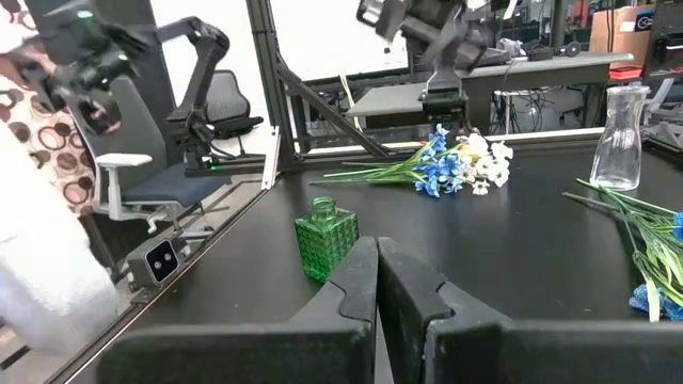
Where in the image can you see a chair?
[149, 170]

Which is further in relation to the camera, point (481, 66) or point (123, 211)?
point (123, 211)

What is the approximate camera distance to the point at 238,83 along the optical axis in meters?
3.628

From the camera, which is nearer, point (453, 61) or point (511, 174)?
point (453, 61)

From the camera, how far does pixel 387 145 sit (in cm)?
84.6

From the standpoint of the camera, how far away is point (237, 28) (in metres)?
3.387

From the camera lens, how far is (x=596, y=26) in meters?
2.028

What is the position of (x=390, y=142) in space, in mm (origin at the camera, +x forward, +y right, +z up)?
(874, 106, 124)

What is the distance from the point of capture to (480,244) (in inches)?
16.65

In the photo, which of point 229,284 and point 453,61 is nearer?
point 229,284

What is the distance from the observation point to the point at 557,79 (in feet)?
3.101

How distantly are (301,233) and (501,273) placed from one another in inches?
8.60

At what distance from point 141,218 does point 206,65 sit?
4.214 ft

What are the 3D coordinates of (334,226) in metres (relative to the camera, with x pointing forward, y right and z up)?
(0.374, -0.014, -0.038)

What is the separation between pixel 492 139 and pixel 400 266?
0.786 meters

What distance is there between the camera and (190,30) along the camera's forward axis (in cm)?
83.4

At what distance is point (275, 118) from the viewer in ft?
2.519

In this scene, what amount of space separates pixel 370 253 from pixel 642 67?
2532 mm
